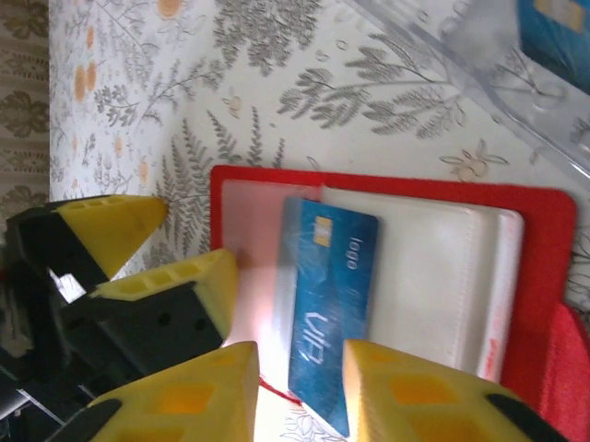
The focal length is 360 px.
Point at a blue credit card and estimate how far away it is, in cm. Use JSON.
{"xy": [336, 238], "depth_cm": 14.2}
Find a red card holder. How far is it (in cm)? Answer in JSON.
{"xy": [546, 368], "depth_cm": 9.8}
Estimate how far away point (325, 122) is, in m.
0.151
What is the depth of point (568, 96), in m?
0.093
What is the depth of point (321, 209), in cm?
14.8
